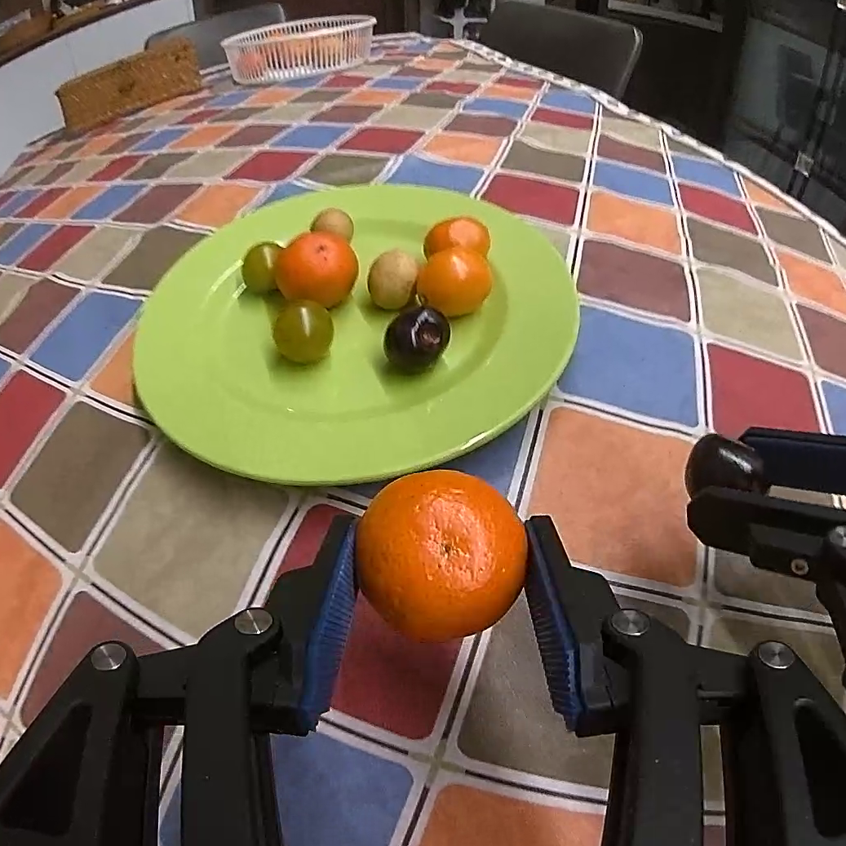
Input: Pushing it away from the image centre, which direction does the wicker box at (129, 88) go: left or right?
A: right
B: left
Output: B: left
Input: Hooking the wicker box at (129, 88) and towing it leftward across the picture would take it which way, away from the centre or toward the centre?
A: away from the centre
B: toward the centre
Output: A: away from the centre
